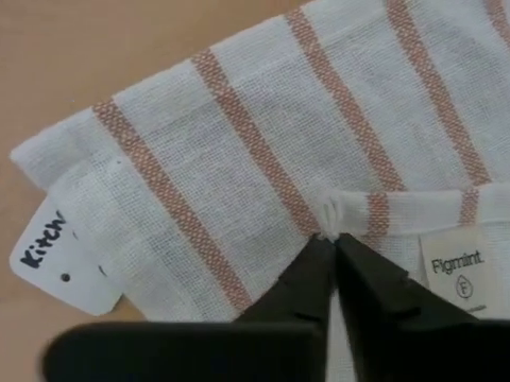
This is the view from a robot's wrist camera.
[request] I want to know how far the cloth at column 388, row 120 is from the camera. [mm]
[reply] 119 mm
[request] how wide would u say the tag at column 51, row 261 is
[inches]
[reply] 0.7 in
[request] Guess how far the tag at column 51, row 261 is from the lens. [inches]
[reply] 4.3 in
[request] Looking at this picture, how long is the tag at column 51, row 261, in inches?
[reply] 1.3 in
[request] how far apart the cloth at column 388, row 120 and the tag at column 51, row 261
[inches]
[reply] 4.7 in
